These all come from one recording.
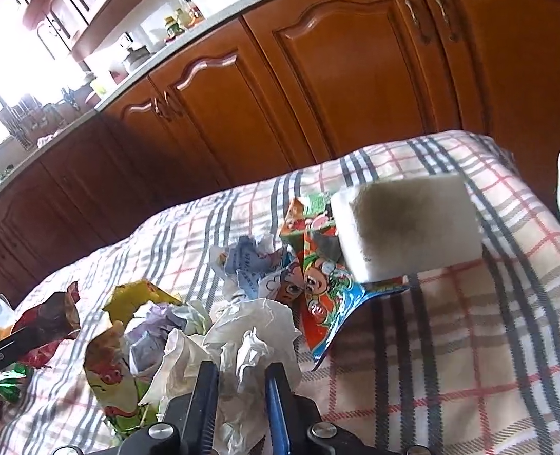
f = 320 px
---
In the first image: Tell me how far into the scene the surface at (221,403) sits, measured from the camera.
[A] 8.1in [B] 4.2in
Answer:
B
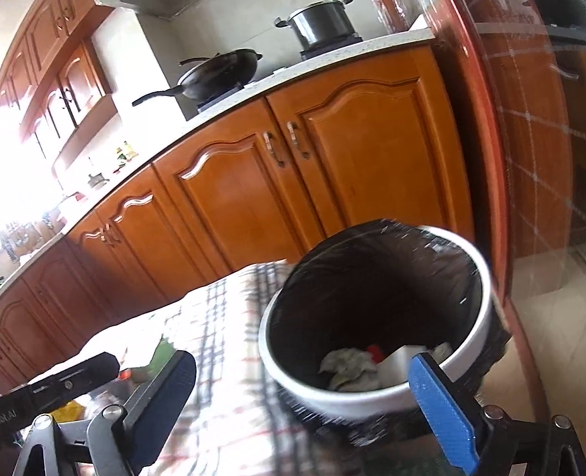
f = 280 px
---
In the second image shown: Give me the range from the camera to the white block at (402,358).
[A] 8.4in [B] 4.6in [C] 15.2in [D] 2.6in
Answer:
A
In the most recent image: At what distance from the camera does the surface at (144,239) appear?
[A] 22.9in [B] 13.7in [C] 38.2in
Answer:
C
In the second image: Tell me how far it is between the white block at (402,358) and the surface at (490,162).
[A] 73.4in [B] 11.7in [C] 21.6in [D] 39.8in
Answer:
C
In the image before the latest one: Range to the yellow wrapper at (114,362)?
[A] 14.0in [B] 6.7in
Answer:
B
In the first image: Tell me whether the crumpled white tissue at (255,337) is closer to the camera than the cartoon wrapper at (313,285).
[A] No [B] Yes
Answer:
B
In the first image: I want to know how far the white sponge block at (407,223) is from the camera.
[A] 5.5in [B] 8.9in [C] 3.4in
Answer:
A
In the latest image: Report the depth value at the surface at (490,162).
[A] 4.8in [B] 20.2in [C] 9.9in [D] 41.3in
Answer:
B
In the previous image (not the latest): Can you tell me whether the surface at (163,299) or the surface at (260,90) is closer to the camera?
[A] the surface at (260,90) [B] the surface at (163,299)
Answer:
B
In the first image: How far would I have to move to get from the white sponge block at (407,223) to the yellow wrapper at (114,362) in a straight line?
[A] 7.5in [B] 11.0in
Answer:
A
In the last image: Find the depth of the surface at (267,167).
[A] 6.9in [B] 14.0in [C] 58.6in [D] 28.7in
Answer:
D
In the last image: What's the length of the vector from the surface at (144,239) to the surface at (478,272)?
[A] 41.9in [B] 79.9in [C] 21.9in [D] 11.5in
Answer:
A
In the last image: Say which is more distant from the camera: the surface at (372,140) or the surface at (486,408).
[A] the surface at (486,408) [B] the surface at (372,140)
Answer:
B
